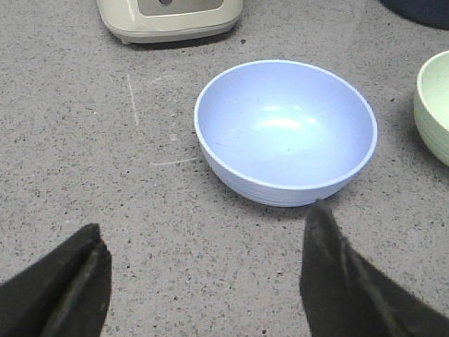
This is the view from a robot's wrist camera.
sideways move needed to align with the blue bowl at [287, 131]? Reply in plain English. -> Seen from the wrist camera, the blue bowl at [287, 131] is offset from the fingertips by 0.065 meters to the right.
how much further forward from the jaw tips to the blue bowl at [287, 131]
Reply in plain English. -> Ignoring sideways offset, the blue bowl at [287, 131] is ahead of the fingertips along the tool axis by 0.273 meters.
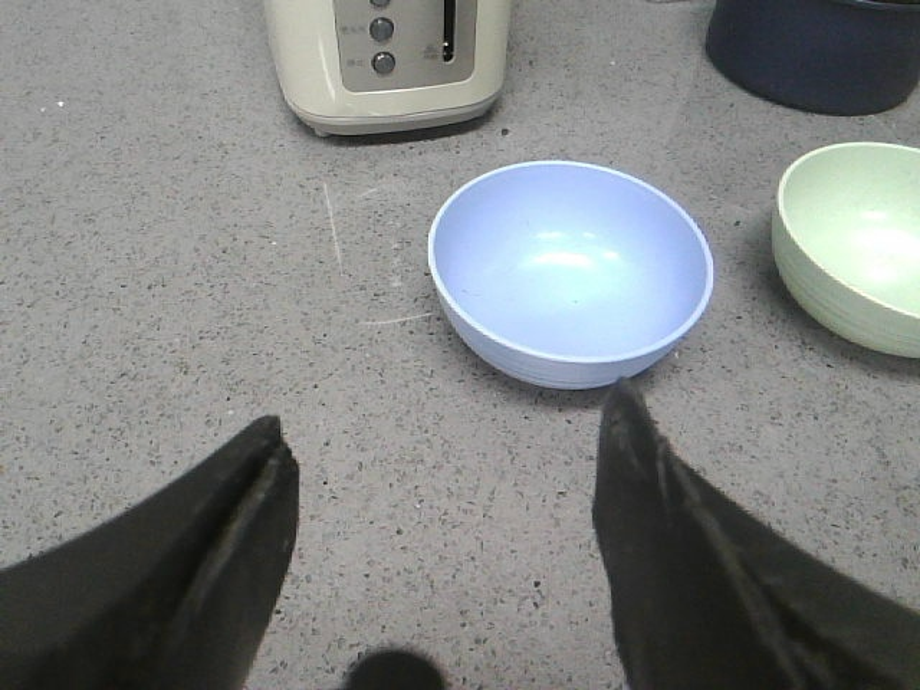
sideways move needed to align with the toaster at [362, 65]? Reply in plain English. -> Seen from the wrist camera, the toaster at [362, 65] is offset from the fingertips by 0.053 meters to the left.
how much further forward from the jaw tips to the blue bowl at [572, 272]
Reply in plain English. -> Ignoring sideways offset, the blue bowl at [572, 272] is ahead of the fingertips along the tool axis by 0.273 meters.
